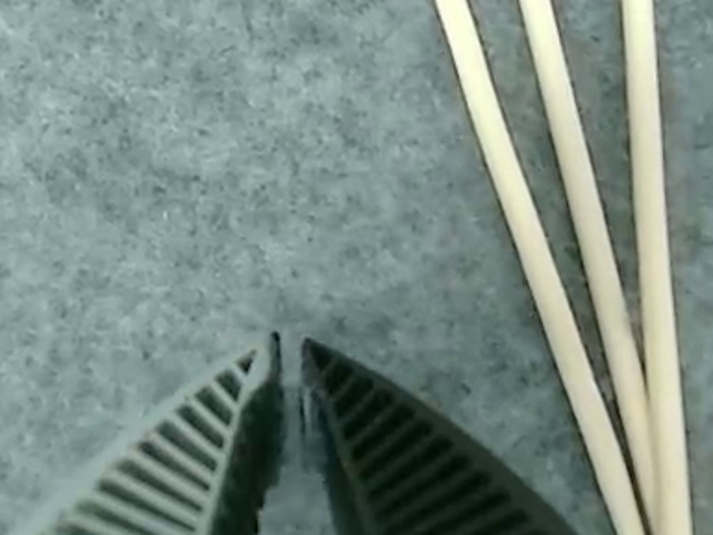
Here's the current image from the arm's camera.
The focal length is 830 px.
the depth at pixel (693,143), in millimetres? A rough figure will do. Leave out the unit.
168
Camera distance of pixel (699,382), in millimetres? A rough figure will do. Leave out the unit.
163
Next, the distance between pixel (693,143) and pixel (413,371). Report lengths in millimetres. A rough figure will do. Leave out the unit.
74
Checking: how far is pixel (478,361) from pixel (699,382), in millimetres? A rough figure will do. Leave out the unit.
46
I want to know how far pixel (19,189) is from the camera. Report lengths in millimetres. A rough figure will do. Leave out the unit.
143
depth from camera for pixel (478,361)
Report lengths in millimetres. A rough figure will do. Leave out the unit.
154
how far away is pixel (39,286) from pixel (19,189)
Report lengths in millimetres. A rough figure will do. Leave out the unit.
17
